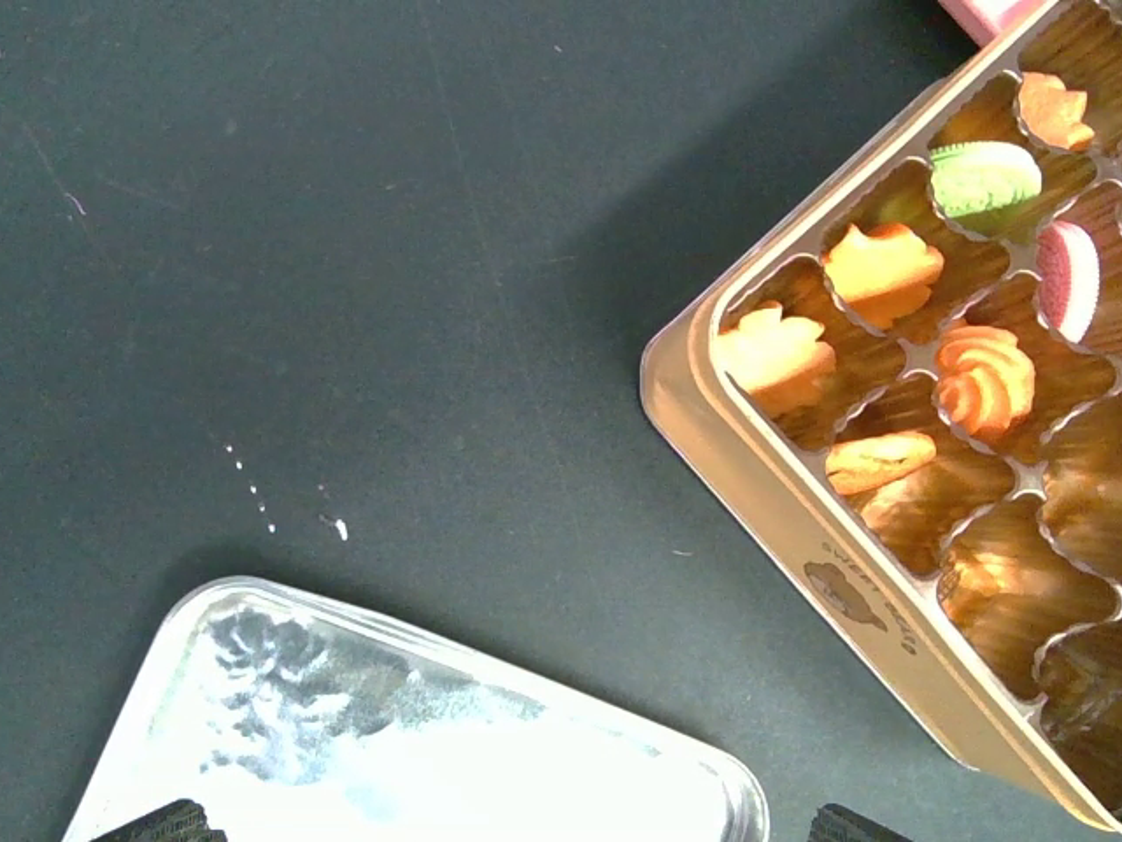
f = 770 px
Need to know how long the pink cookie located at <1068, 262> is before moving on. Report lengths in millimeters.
36 millimeters

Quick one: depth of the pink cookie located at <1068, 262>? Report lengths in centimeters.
21.6 centimeters

